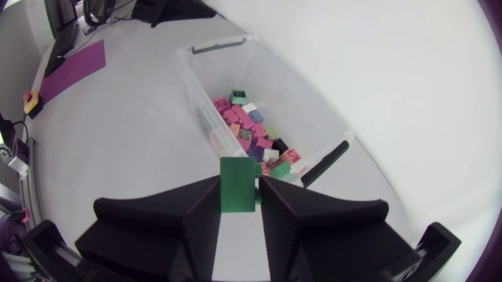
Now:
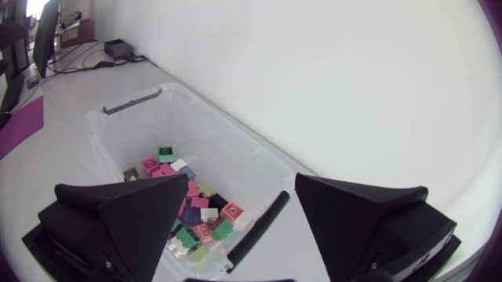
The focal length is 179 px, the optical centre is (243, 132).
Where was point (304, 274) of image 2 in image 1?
hidden
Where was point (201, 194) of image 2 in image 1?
[267, 136]
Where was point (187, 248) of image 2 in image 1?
hidden
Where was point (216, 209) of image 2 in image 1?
[277, 151]
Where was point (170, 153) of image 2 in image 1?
[243, 96]
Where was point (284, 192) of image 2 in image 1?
[344, 142]
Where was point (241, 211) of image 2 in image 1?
[298, 157]
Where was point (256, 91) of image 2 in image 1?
[324, 56]
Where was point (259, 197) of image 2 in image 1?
[318, 146]
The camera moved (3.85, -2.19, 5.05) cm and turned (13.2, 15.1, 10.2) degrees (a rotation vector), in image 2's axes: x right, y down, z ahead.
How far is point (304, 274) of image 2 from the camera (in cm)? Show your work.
In image 1: hidden, so can't triangulate
Estimated depth ≈ 26.4 cm
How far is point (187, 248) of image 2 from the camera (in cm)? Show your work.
In image 1: hidden, so can't triangulate
Estimated depth ≈ 22.9 cm
